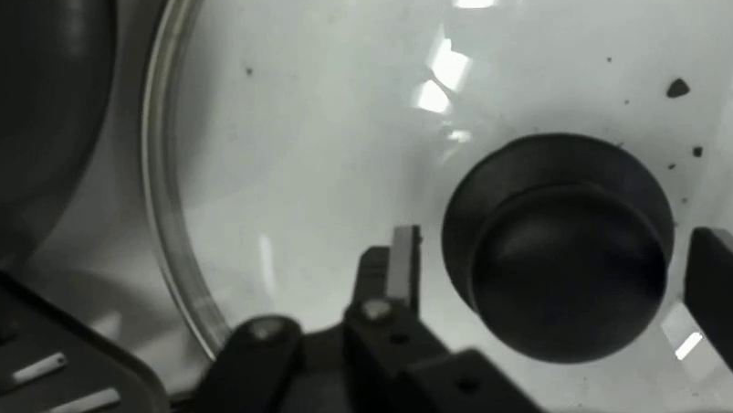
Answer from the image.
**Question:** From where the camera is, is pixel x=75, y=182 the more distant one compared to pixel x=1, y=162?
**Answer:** Yes.

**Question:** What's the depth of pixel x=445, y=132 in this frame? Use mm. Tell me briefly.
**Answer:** Measured from the camera, pixel x=445, y=132 is 203 mm away.

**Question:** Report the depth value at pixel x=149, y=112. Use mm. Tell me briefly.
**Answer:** The distance from the camera to pixel x=149, y=112 is 215 mm.

